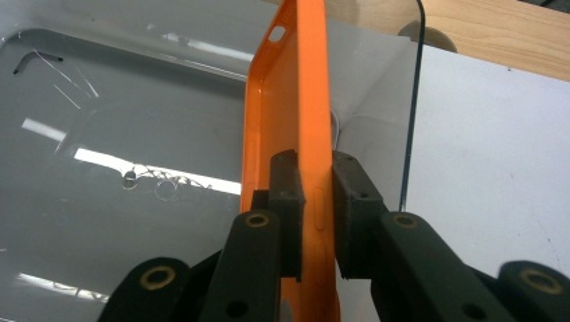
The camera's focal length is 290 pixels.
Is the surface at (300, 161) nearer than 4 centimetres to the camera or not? no
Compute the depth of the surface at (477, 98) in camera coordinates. 21.1 centimetres or so.
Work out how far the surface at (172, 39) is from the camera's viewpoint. Looks like 20.1 centimetres.
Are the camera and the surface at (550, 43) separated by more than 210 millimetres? yes
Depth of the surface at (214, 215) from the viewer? Approximately 16.8 centimetres.
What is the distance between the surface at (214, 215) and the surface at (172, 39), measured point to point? I'd say 12.6 centimetres.
